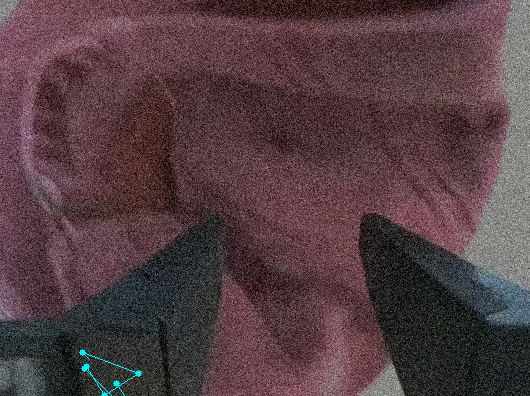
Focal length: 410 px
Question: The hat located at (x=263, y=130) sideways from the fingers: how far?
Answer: 1.0 cm left

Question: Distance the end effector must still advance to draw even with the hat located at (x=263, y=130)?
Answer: about 4.2 cm

